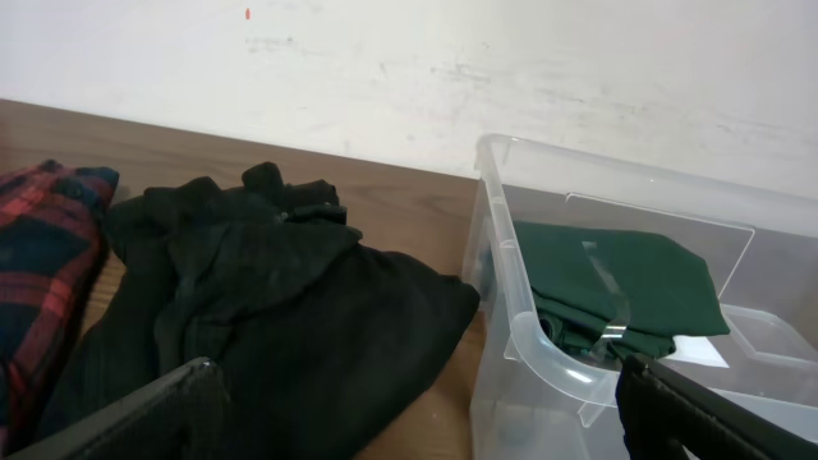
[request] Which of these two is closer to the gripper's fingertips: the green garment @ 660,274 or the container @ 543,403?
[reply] the container
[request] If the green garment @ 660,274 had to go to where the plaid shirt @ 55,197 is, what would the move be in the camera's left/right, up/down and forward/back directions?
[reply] 48.4cm to the left, 6.2cm up and 2.0cm back
